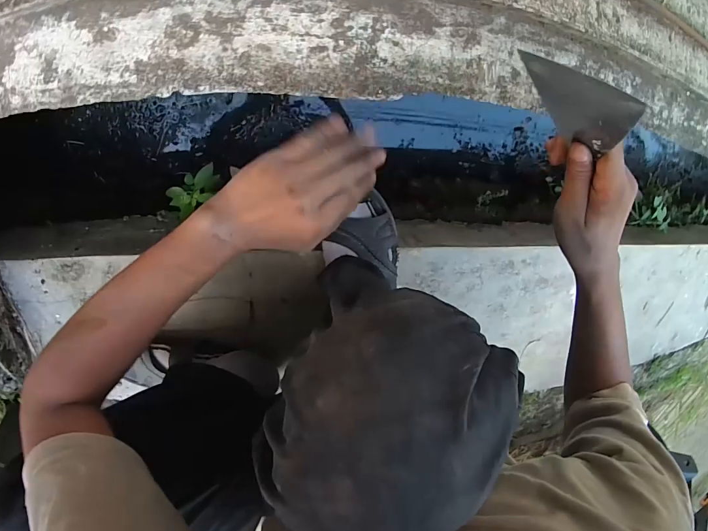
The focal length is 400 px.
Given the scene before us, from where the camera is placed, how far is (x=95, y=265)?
527 millimetres

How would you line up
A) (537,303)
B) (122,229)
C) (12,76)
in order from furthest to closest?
(537,303)
(122,229)
(12,76)

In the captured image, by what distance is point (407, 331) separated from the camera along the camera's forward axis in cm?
19.9

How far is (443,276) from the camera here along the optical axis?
641 mm

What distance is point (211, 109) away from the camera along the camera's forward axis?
808 millimetres

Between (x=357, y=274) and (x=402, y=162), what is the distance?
566 mm

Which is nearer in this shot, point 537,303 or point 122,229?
point 122,229

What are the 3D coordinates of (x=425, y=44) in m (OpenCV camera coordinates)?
(0.064, -0.170, 0.278)

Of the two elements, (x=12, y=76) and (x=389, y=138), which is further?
(x=389, y=138)

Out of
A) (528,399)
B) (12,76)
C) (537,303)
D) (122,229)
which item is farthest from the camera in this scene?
(528,399)

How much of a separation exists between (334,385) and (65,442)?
211 millimetres

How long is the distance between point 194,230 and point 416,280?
1.314ft

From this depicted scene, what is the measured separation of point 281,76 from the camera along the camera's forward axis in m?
0.276

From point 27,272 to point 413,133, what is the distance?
885 mm

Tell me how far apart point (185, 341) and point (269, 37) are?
45.9cm

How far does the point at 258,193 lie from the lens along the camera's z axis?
30.4cm

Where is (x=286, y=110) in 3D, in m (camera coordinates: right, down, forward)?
(-0.140, -0.347, 0.838)

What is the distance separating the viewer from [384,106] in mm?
902

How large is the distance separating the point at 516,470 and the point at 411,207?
0.556m

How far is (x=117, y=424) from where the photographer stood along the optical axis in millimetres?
516

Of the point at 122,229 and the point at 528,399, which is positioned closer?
the point at 122,229

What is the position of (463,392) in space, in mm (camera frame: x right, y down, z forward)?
(51, 56, 169)

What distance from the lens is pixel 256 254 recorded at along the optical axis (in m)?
0.562
